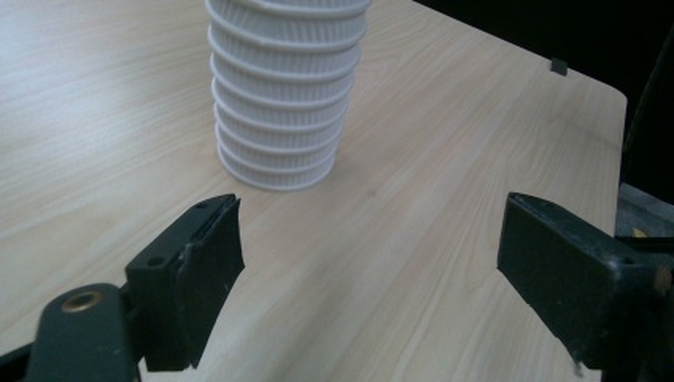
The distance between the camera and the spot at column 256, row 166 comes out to 0.198 meters.
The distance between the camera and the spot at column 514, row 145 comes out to 0.302 meters.
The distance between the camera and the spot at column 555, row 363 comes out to 0.172 meters.
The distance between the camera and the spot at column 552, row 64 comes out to 0.452 meters.
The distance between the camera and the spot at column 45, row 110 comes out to 0.221 meters.
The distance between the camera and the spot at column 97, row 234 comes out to 0.171 meters.
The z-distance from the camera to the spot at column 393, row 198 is 0.229 meters.
